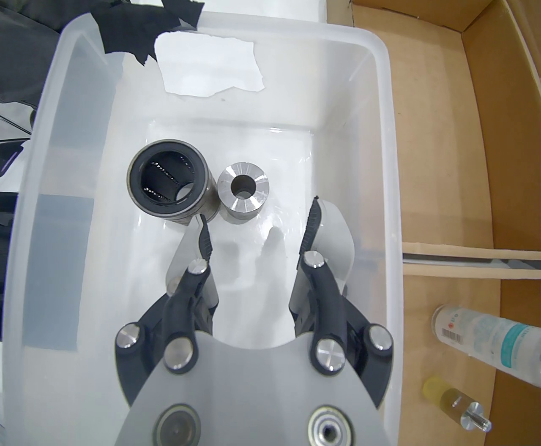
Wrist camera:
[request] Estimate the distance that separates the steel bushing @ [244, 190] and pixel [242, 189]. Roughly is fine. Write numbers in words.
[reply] two millimetres
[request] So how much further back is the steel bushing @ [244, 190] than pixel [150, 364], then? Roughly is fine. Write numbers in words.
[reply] one hundred eight millimetres
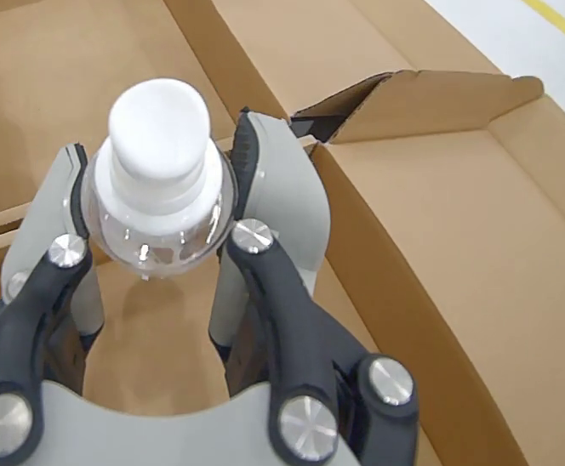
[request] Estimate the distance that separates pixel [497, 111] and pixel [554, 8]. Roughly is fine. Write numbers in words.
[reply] one thousand six hundred fifty-three millimetres
